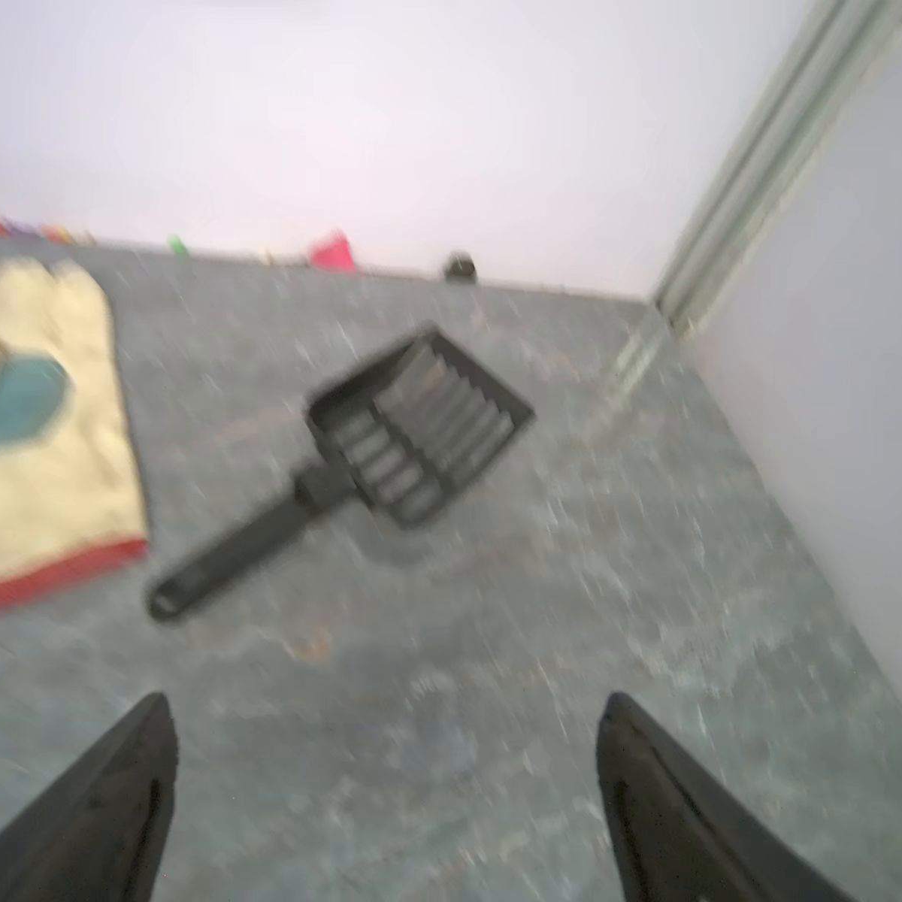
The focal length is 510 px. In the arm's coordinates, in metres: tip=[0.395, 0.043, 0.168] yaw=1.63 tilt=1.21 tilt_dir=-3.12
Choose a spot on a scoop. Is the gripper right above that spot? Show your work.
Scoop: at (420, 418)
Where the gripper would land: (337, 839)
Error right in the picture ≈ 0.040 m
Error up in the picture ≈ 0.210 m
Picture right, in the arm's axes = (cos(yaw), sin(yaw)) = (cos(1.63), sin(1.63)) = (-0.059, 0.998)
Picture up, in the arm's axes = (-sin(yaw), cos(yaw)) = (-0.998, -0.059)
Move = error right × picture right + error up × picture up = 0.040 × (-0.059, 0.998) + 0.210 × (-0.998, -0.059) = (-0.212, 0.028) m
Target = tip + move = (0.395, 0.043) + (-0.212, 0.028) = (0.183, 0.071) m
Length of the move = √((-0.212)² + 0.028²) = 0.214 m
Lined up (within 0.02 m)? 0.214 ≥ 0.02, so no
